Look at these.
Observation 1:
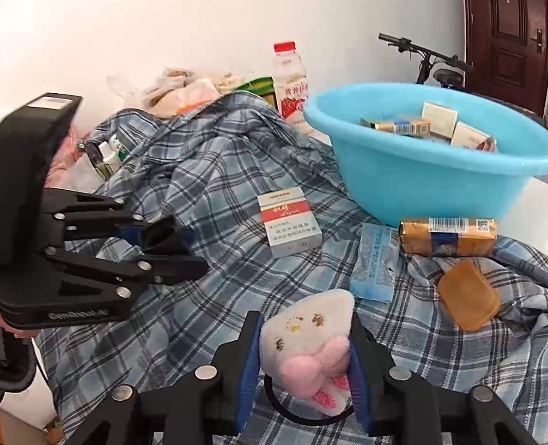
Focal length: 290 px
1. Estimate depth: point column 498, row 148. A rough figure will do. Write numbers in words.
Twenty-nine centimetres
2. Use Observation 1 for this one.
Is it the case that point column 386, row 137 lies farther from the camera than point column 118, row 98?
No
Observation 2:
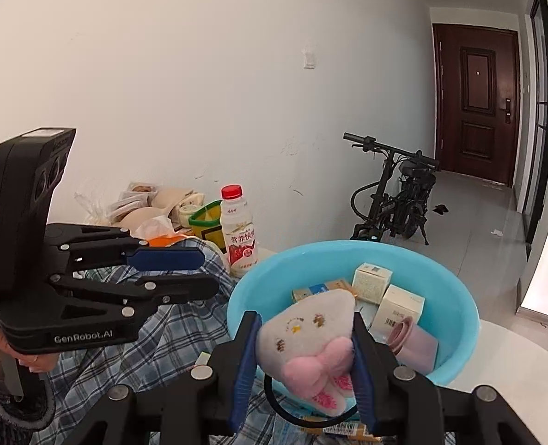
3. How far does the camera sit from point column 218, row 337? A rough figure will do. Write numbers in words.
Forty-three centimetres
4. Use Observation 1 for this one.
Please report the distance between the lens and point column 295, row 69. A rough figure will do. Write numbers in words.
Forty-seven centimetres
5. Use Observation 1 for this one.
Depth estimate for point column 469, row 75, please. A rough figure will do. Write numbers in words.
Two hundred eighty-two centimetres
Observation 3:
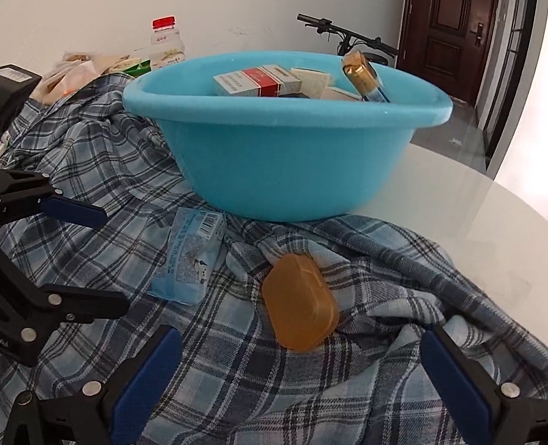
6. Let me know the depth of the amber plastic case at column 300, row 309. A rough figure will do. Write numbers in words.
Sixteen centimetres
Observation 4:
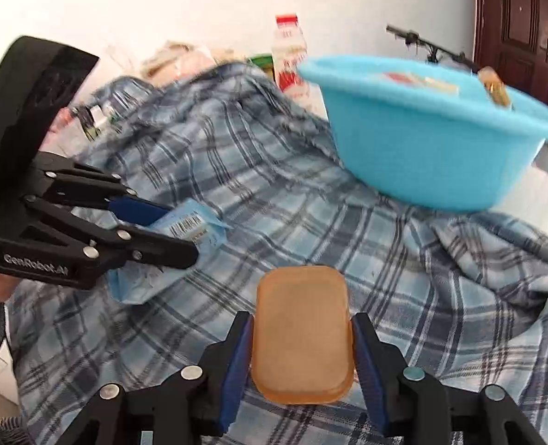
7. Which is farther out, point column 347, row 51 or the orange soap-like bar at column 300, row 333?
Point column 347, row 51
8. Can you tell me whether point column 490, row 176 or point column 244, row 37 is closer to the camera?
Point column 490, row 176
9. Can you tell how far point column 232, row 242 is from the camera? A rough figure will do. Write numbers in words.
Twenty-four centimetres
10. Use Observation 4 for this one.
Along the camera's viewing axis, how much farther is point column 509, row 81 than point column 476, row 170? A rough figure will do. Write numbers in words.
Two hundred eighteen centimetres
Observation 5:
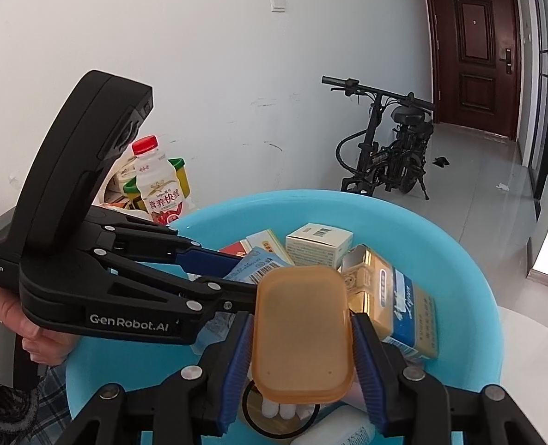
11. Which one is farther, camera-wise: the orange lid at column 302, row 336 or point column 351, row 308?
Point column 351, row 308
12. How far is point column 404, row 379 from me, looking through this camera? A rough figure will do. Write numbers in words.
Seven centimetres
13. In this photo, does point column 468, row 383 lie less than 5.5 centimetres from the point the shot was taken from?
No
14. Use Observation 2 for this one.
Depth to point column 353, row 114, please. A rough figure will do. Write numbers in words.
One hundred sixty-six centimetres
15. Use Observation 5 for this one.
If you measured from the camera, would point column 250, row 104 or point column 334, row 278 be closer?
Point column 334, row 278
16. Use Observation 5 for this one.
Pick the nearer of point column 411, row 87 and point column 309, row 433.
Point column 309, row 433
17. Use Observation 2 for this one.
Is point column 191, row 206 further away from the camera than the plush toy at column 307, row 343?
Yes
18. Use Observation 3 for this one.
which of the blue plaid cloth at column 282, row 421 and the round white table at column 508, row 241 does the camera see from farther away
The round white table
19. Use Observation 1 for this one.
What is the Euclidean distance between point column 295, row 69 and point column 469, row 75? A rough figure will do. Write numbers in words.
Three hundred ninety-two centimetres
